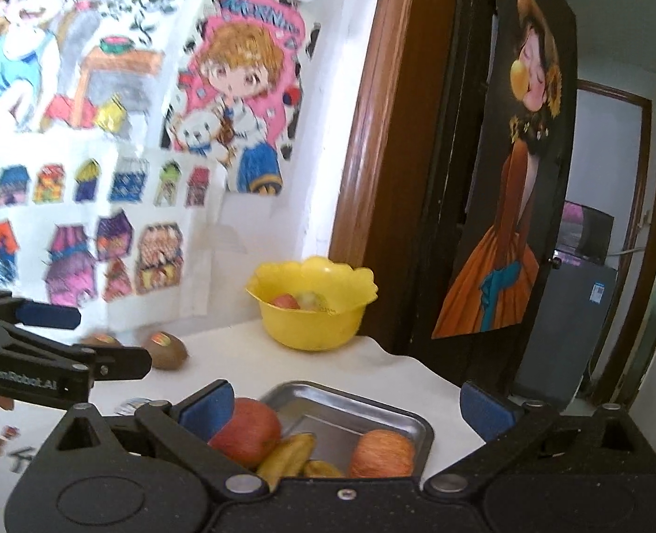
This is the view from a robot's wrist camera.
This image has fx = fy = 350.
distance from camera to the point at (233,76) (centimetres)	48.6
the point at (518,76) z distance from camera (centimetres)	85.3
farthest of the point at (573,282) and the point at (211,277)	point at (573,282)
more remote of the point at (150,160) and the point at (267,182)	point at (267,182)
